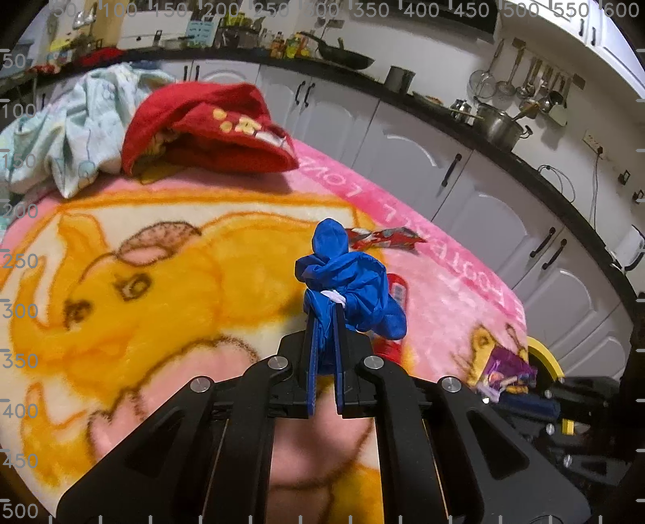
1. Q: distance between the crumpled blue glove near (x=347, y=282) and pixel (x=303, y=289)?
About 3.1 inches, straight-line.
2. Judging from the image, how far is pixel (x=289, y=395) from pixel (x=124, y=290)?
About 6.1 inches, straight-line.
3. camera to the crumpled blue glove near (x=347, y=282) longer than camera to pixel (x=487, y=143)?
no
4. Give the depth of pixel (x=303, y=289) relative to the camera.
The depth is 8.0 inches.
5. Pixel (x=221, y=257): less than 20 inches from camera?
yes
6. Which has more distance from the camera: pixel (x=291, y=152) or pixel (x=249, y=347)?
Pixel (x=291, y=152) is the farther one.
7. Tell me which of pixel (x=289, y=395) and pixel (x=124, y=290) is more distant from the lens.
Pixel (x=124, y=290) sits farther back.
